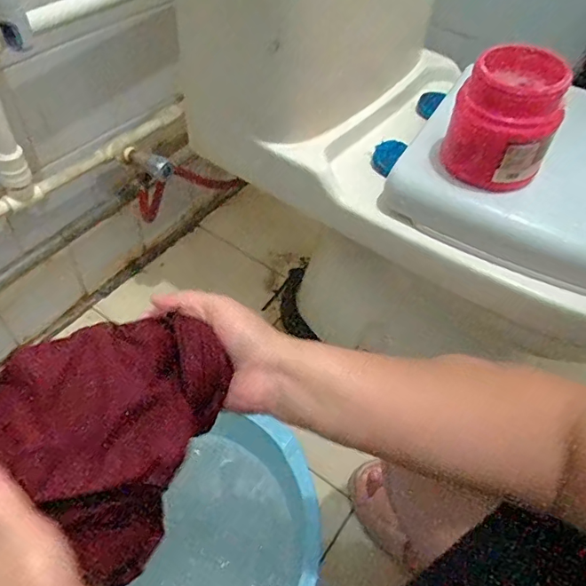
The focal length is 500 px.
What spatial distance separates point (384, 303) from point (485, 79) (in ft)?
1.294

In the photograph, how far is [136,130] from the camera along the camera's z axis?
0.777 meters

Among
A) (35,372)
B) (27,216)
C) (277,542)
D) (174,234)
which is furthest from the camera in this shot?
(174,234)

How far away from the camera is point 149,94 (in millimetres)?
739

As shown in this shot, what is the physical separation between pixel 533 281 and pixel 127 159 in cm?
58.7

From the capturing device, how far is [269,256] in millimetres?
1027

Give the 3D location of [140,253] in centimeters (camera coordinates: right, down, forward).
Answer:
(-30.8, -8.0, 100.1)

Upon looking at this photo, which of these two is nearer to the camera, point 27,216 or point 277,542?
point 277,542

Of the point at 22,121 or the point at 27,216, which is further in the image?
the point at 27,216

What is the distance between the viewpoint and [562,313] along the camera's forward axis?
1.672 feet

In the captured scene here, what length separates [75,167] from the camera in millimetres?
737

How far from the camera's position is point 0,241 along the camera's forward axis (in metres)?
0.701

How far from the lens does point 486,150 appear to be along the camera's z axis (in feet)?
1.551

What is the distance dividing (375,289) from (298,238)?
26.1cm

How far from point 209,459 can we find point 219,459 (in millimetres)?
13

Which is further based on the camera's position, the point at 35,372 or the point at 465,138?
the point at 465,138

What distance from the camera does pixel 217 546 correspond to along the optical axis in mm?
627

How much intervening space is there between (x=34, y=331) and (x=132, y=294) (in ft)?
0.639

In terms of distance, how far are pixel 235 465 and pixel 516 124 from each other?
534 mm

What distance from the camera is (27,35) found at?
54.0 centimetres

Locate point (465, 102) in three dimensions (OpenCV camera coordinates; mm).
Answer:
(164, -180, 473)

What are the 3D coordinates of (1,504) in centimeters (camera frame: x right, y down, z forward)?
(-16.1, 11.7, 27.1)

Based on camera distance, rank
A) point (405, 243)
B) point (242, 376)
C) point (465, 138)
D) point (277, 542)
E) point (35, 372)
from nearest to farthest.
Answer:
point (35, 372) → point (242, 376) → point (465, 138) → point (405, 243) → point (277, 542)
